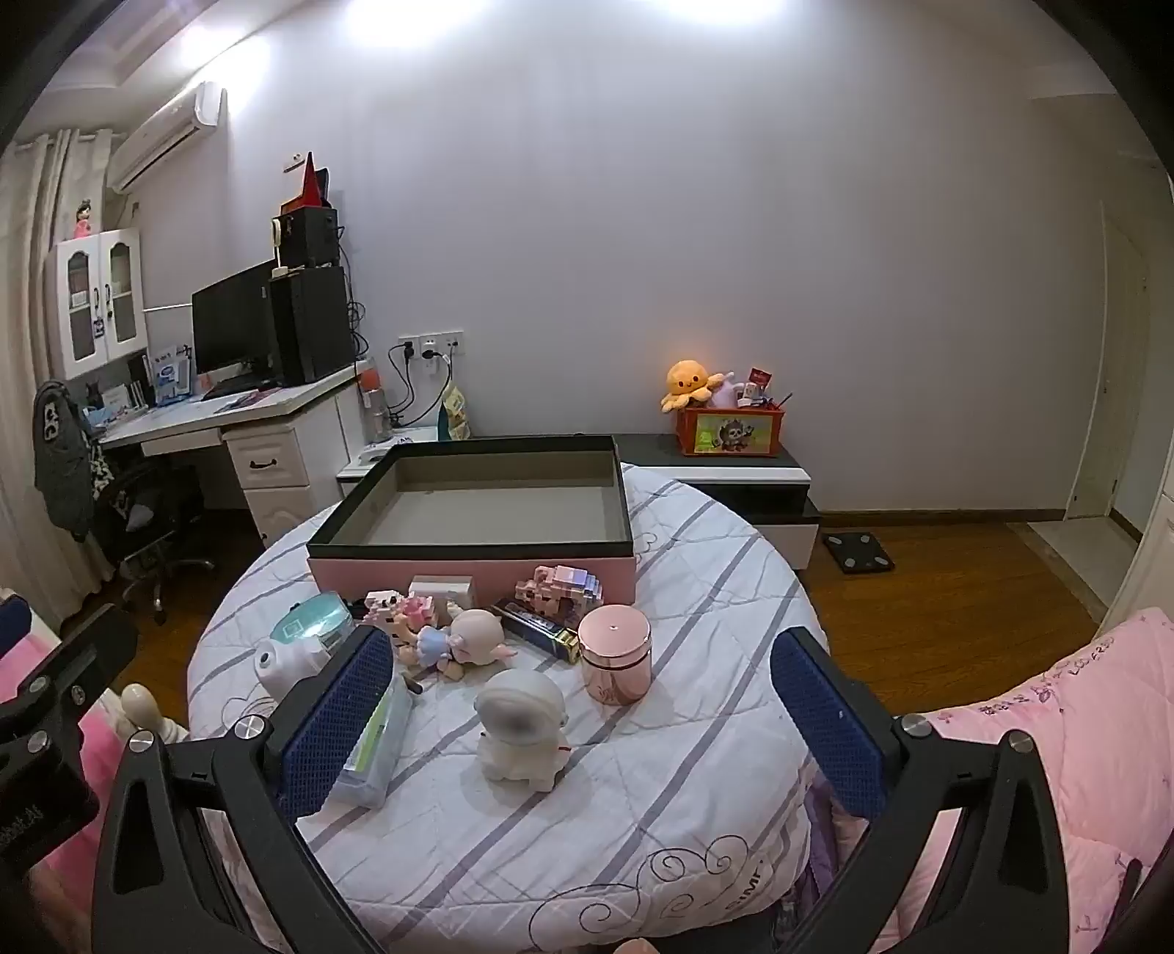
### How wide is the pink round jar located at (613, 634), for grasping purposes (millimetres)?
~42 mm.

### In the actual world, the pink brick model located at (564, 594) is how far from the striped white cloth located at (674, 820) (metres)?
~0.174 m.

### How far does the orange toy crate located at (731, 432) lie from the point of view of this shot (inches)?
~53.6 in.

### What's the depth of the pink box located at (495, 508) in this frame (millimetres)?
~503 mm.

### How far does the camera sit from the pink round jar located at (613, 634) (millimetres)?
~264 mm.

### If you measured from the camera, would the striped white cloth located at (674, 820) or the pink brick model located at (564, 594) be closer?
The striped white cloth.

